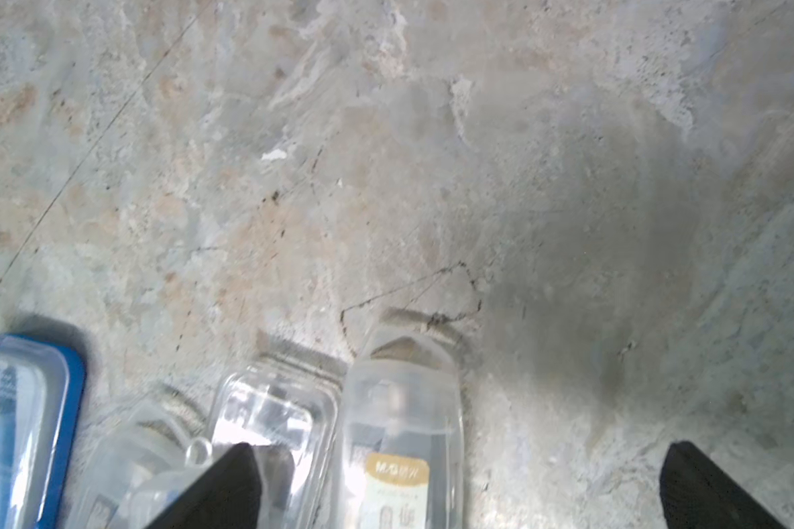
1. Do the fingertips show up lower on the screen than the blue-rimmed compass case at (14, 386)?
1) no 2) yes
2) yes
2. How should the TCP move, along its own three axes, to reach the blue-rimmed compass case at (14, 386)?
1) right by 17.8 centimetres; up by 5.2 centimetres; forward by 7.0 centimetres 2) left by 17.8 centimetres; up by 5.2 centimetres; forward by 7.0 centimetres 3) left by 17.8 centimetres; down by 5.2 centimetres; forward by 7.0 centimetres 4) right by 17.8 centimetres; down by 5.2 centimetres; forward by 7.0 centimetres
3) left by 17.8 centimetres; down by 5.2 centimetres; forward by 7.0 centimetres
